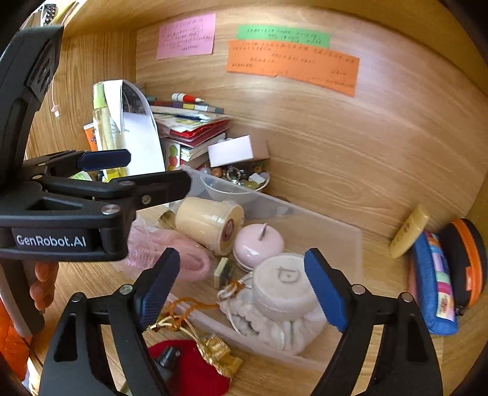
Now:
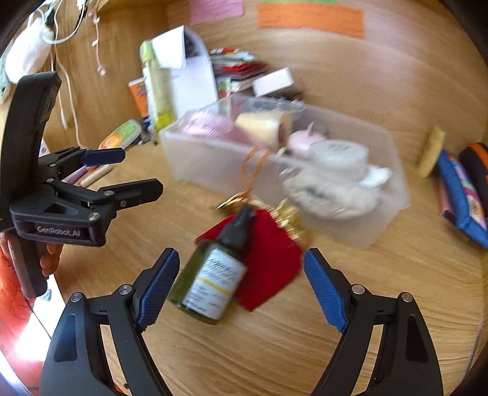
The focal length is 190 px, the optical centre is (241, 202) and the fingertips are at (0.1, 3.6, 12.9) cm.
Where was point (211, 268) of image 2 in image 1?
out of view
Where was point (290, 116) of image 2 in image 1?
[242, 208]
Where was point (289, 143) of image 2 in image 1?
[237, 242]
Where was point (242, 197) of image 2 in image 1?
[174, 323]
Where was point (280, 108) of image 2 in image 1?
[233, 192]
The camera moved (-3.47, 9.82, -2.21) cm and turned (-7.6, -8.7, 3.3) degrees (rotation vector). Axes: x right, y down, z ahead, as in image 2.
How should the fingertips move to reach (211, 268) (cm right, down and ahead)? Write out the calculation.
Same point in image 1: out of view, so can't triangulate
Depth ≈ 11.2 cm
Right of the camera ≈ -1.9 cm
Down from the camera ≈ 4.1 cm
From the fingertips = (right, down, depth) - fingertips = (-1.9, 4.1, 11.2) - (0.1, 3.6, 12.9) = (-2.0, 0.5, -1.7) cm
Is that point where the fingertips would close? yes
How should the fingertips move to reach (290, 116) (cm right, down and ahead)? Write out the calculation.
Same point in image 1: (242, 208)
Lens distortion: too large to triangulate
Depth ≈ 26.4 cm
Right of the camera ≈ 7.6 cm
Down from the camera ≈ -13.4 cm
From the fingertips = (right, down, depth) - fingertips = (7.6, -13.4, 26.4) - (0.1, 3.6, 12.9) = (7.5, -17.0, 13.5) cm
Is that point where the fingertips would close? no
